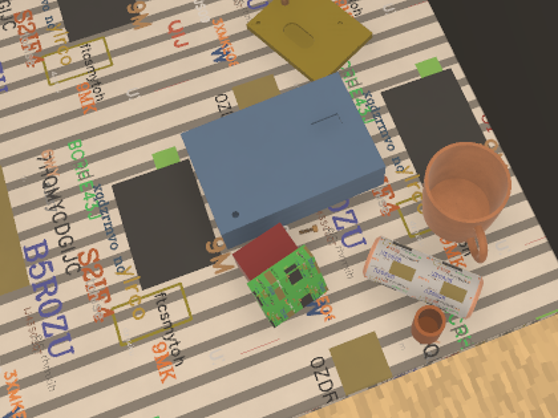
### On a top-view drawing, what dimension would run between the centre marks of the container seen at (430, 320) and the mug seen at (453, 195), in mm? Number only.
156

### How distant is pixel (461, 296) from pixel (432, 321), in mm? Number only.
56

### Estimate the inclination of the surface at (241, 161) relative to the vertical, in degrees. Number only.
90

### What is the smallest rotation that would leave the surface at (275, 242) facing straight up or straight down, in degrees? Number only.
0

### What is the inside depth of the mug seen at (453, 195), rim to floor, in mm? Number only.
94

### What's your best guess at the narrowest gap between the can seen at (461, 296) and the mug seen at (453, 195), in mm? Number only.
13

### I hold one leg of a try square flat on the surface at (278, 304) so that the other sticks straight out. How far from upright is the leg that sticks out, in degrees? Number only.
69

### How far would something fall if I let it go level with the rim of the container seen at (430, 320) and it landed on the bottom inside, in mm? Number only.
44

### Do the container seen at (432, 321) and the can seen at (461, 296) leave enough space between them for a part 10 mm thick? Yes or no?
No

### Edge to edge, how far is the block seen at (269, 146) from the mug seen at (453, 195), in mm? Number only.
49

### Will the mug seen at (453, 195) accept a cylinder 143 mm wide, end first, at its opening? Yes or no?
No

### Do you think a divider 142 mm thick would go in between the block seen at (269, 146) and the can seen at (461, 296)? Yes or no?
No

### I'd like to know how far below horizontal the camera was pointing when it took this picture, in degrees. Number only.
71

